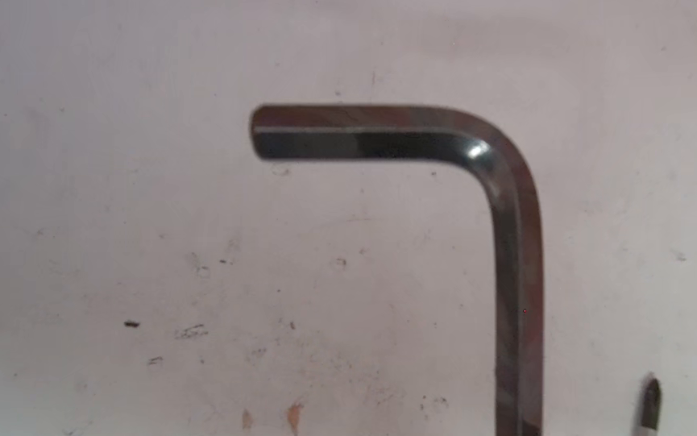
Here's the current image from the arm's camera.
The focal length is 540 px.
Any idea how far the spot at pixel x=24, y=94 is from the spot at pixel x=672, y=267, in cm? 18.5 centimetres
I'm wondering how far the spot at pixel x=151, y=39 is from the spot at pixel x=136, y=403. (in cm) 9.3 centimetres
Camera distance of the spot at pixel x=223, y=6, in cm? 17.5 centimetres
